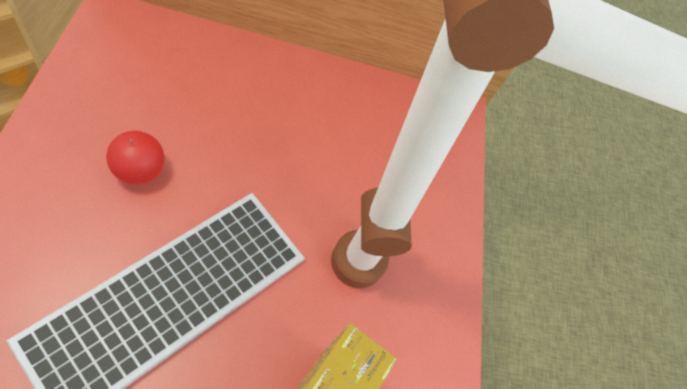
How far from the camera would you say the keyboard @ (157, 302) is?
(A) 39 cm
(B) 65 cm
B
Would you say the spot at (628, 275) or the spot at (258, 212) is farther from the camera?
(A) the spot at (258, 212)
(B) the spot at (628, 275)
B
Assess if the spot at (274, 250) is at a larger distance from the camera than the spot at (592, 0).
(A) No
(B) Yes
B
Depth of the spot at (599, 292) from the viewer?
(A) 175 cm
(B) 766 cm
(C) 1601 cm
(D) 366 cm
A
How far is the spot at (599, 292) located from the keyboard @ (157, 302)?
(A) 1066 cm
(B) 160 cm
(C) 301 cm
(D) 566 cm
B
